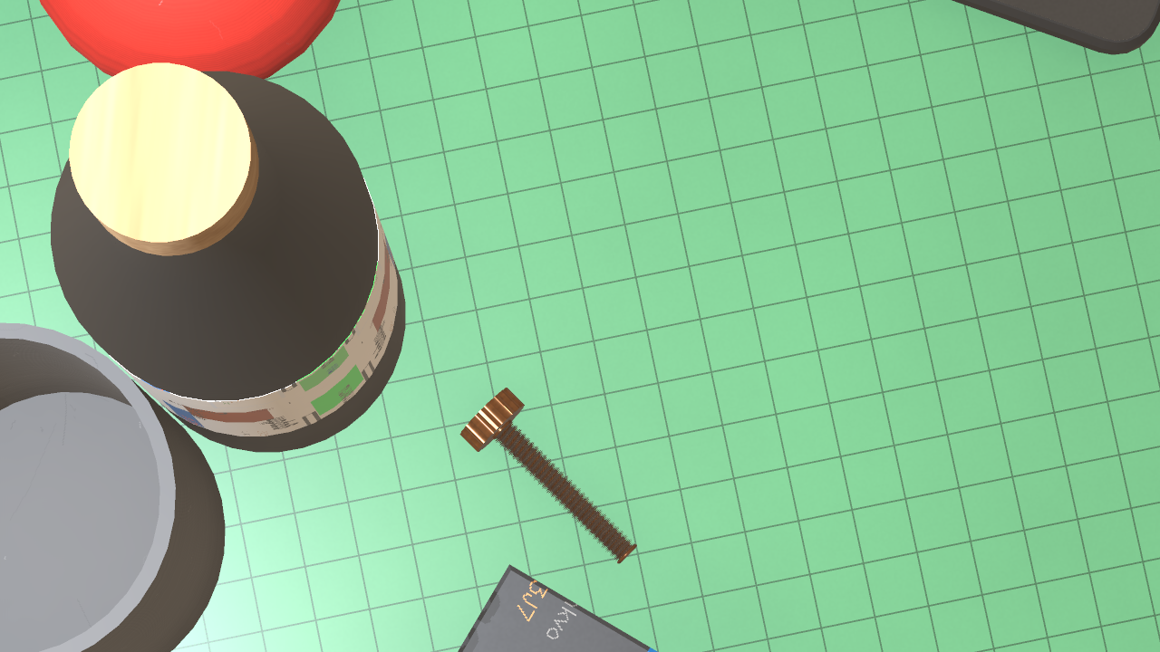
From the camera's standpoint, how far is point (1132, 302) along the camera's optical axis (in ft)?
3.086

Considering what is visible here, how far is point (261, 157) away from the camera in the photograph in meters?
0.742

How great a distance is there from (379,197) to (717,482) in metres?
0.097

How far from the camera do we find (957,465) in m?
0.937

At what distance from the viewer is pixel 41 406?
0.935 m

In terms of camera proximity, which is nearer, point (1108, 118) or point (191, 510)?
point (191, 510)

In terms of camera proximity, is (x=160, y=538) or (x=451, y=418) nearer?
(x=160, y=538)

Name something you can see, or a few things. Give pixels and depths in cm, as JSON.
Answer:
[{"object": "bolt", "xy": [502, 430], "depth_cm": 92.9}]

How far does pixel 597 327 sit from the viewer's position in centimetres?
94.1

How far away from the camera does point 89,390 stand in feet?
3.044

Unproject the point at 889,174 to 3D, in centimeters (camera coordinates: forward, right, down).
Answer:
(94.4, 6.8, -3.3)

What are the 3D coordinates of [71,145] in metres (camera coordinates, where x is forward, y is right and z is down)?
(0.712, -0.084, -0.030)

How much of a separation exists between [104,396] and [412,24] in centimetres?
10.6

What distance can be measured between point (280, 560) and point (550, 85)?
120 millimetres

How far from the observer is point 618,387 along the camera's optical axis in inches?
36.97

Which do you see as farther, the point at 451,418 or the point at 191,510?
the point at 451,418

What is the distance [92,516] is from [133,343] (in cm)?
14.8

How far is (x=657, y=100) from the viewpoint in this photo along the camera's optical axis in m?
0.946
